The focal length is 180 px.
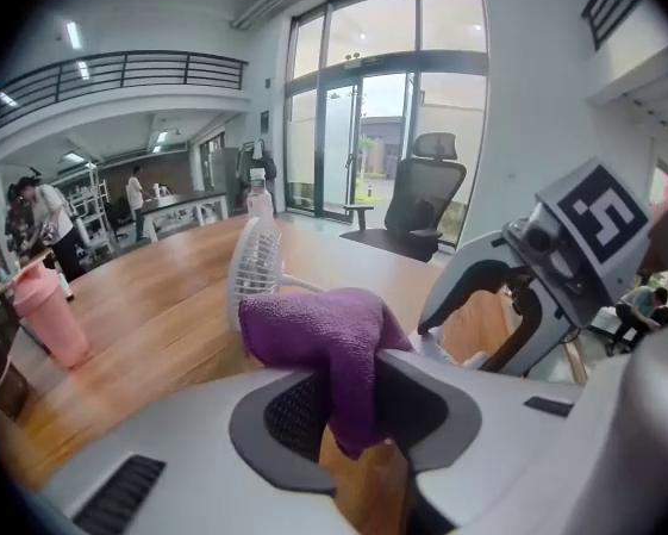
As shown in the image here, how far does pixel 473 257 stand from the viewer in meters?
0.12

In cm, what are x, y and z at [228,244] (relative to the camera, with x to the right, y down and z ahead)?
(-31.4, -6.6, 49.6)

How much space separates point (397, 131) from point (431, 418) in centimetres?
302.5

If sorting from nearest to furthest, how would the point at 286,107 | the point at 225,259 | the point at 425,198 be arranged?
the point at 225,259 → the point at 425,198 → the point at 286,107

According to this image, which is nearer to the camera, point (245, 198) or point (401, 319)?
point (401, 319)

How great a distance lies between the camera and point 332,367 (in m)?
0.08

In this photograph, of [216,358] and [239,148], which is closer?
[216,358]

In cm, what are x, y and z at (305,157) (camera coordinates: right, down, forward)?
(-58.8, -212.9, 318.1)

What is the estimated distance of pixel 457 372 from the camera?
0.06 meters

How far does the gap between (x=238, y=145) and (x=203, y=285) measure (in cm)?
480.9

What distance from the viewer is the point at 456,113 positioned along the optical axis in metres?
1.54

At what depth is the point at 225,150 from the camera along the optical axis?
338.1cm

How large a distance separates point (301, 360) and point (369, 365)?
3.6 centimetres

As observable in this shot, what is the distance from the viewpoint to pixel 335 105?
239.2cm

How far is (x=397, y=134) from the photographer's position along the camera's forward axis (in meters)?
2.14

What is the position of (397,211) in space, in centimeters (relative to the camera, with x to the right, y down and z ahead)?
(46.2, -41.7, 124.2)

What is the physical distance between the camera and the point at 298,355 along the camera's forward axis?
0.09 metres

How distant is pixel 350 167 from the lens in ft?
8.88

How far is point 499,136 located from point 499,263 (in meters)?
2.48

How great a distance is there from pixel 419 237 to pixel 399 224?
48.1cm

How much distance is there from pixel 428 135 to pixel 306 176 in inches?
110.59

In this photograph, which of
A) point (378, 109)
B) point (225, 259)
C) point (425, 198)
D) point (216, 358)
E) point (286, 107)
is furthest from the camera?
point (286, 107)

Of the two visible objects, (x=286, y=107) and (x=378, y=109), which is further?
(x=286, y=107)
